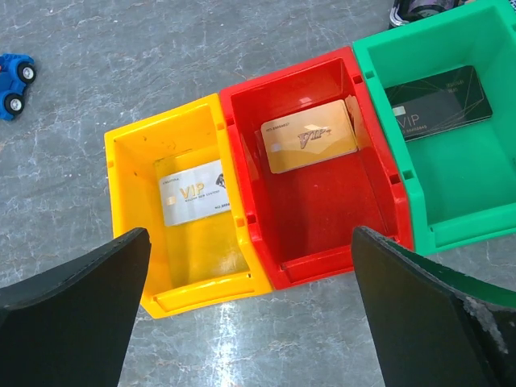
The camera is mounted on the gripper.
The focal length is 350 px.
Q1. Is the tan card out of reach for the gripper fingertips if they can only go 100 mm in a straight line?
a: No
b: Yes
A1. b

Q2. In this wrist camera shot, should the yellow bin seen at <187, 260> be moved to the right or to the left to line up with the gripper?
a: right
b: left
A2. a

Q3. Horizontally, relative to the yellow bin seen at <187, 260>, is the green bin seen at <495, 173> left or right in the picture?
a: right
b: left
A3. a

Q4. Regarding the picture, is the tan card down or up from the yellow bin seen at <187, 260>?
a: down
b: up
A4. b

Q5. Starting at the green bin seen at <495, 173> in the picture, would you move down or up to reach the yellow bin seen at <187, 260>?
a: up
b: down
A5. b

